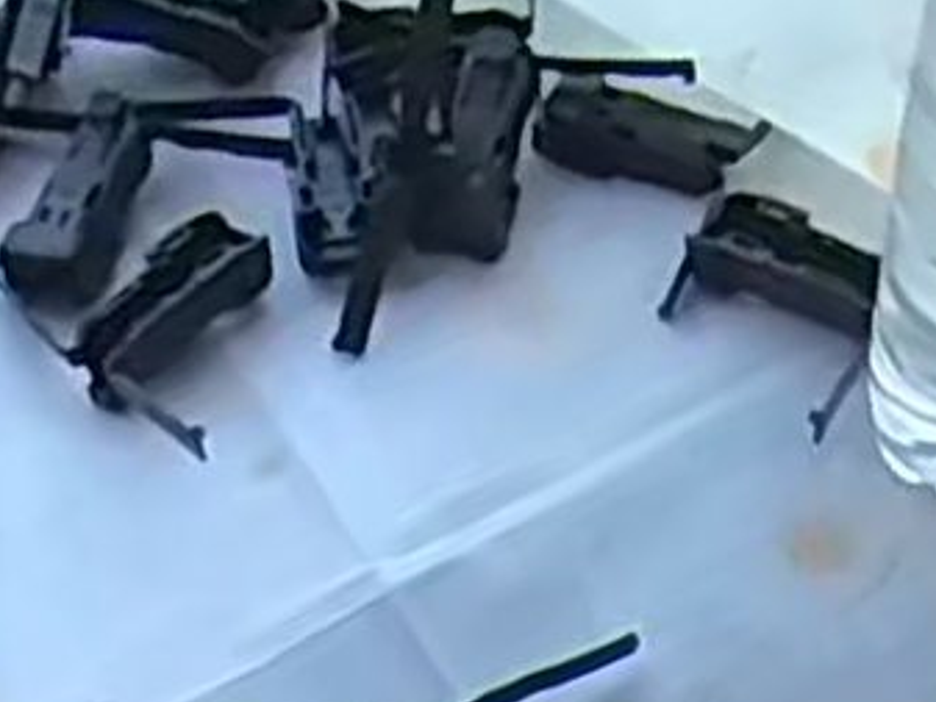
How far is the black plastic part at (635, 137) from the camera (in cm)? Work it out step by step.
Edges: (536, 109), (738, 161)
Real size ≈ 4.7 cm
Apparent size = √((738 − 536)² + (161 − 109)²) = 209 px
Focal length ≈ 1950 px
Distance from the camera = focal length × real size ÷ apparent size = 1950 × 4.7 ÷ 209 = 43.9 cm
